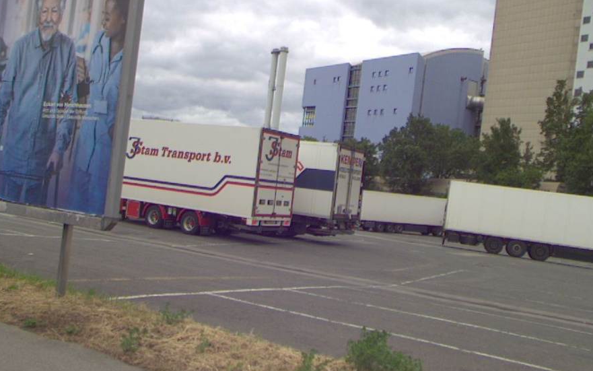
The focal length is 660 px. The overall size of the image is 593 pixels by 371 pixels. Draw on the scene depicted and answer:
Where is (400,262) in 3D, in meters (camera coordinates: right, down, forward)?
(3.66, 2.63, 23.59)

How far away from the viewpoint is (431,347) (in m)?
8.05

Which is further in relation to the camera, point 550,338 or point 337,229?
point 337,229

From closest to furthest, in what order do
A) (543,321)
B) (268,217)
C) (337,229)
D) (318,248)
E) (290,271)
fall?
(543,321), (290,271), (268,217), (318,248), (337,229)

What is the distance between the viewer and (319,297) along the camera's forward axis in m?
11.8

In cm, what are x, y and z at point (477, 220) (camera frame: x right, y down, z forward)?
(1088, 208, 4066)

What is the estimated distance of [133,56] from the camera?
6.34m

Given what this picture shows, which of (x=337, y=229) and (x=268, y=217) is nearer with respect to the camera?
(x=268, y=217)

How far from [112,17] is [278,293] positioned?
6.11 m

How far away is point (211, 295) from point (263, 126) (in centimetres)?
1361

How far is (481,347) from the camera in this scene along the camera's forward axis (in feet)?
28.2

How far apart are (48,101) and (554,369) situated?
642 cm

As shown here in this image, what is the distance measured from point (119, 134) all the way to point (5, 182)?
1730 millimetres

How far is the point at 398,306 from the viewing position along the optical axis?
12161mm

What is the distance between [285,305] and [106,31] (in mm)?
5039

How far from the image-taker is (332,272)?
61.5ft

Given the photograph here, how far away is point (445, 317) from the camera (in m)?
11.3

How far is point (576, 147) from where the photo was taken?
72.8 metres

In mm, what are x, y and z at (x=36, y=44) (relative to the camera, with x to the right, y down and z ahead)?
(-2799, -1458, 7061)

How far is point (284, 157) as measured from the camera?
24.2m

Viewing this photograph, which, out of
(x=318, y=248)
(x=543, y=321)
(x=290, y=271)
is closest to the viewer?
(x=543, y=321)

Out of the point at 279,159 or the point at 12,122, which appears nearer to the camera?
the point at 12,122

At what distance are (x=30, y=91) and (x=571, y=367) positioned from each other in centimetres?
700
